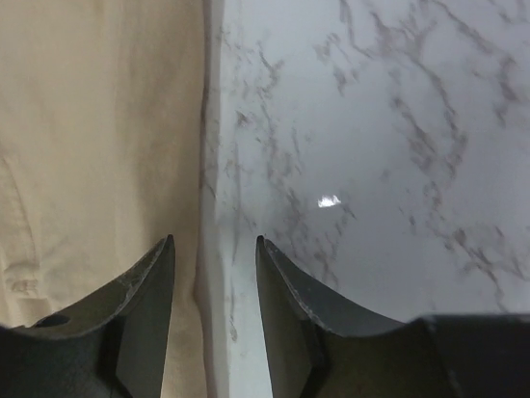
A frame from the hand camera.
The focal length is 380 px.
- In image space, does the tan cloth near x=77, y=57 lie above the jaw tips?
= yes
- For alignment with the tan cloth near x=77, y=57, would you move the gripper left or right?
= left
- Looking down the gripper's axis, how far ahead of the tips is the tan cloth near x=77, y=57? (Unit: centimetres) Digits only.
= 10.6
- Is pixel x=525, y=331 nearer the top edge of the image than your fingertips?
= no
